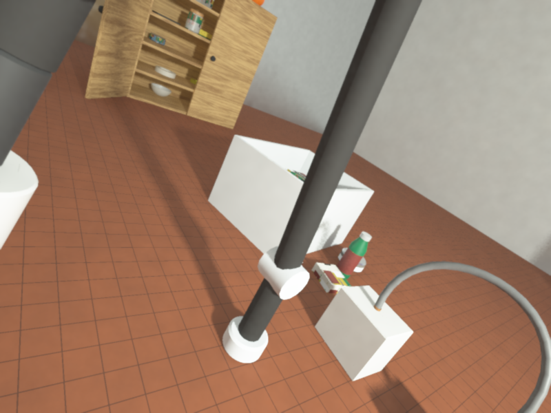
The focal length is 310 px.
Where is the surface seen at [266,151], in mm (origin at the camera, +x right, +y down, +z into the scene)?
(-30, -175, 991)

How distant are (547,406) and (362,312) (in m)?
0.646

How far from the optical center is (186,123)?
1611 mm

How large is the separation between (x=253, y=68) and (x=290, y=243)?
5.362 feet

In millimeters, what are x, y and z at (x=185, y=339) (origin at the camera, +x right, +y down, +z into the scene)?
(-143, 211, 492)

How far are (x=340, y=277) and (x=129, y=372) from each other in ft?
1.829

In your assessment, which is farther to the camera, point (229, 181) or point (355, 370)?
point (229, 181)

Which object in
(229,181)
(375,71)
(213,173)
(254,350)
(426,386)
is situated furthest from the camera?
(213,173)

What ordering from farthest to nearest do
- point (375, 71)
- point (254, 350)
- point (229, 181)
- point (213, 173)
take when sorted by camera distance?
point (213, 173)
point (229, 181)
point (254, 350)
point (375, 71)

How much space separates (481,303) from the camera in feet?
3.949

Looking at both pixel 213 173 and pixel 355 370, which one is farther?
pixel 213 173

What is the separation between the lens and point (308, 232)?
1.344 ft

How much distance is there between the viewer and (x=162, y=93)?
1.809 metres

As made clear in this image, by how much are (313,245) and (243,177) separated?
11.50 inches

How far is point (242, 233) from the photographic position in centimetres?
86.5

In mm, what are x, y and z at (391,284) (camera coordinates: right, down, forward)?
(217, 146, 578)

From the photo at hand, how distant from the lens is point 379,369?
2.002ft

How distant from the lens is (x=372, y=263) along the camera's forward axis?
108.3 centimetres

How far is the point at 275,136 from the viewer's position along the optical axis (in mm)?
2414

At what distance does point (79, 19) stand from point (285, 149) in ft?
2.967

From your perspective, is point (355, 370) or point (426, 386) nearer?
point (355, 370)

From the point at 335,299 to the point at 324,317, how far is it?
4.7 cm

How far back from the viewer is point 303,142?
2780mm
